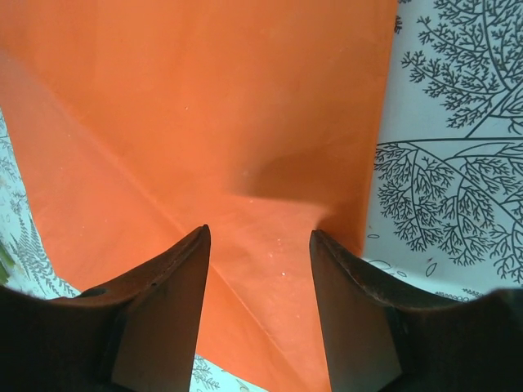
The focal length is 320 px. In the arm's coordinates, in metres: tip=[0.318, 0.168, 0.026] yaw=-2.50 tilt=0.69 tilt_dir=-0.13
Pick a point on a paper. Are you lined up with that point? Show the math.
Paper: pixel (204, 98)
Where the gripper would land if lowered straight down: (273, 224)
Offset right in the image ≈ -0.037 m
Offset up in the image ≈ 0.058 m
Image right, in the arm's axes = (cos(yaw), sin(yaw)) = (cos(-2.50), sin(-2.50)) = (-0.801, -0.598)
Image up, in the arm's axes = (-sin(yaw), cos(yaw)) = (0.598, -0.801)
Move = offset right × image right + offset up × image up = -0.037 × (-0.801, -0.598) + 0.058 × (0.598, -0.801) = (0.064, -0.024) m
New position = tip + move = (0.318, 0.168) + (0.064, -0.024) = (0.382, 0.144) m
Distance to move = √(0.064² + (-0.024)²) = 0.068 m
Lined up (within 0.02 m)? 0.068 ≥ 0.02, so no
